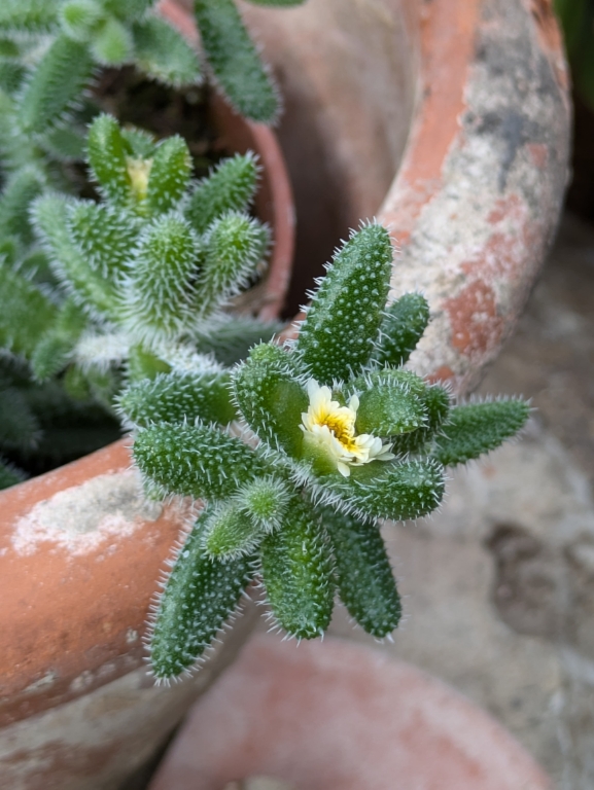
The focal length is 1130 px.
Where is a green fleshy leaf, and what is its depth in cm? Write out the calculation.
Position in the image: (194, 604)
Endpoints: (163, 676), (208, 511)
Size in the image = √((208 - 163)² + (676 - 511)²) = 171 px
Physical size ≈ 2.3 cm
Distance = focal length · physical size / size in the image = 1130 · 2.3 / 171 = 15.2 cm
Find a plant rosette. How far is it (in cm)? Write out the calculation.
Position in the image: (305, 462)
Endpoints: (153, 672), (422, 298)
Size in the image = √((422 - 153)² + (672 - 298)²) = 461 px
Physical size ≈ 6.2 cm
Distance = focal length · physical size / size in the image = 1130 · 6.2 / 461 = 15.2 cm
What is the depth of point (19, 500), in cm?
16.6
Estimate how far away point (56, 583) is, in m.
0.159
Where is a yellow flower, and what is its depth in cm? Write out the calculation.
Position in the image: (339, 431)
Endpoints: (308, 382), (369, 462)
Size in the image = √((369 - 308)² + (462 - 382)²) = 101 px
Physical size ≈ 1.3 cm
Distance = focal length · physical size / size in the image = 1130 · 1.3 / 101 = 14.5 cm
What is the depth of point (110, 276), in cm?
18.6
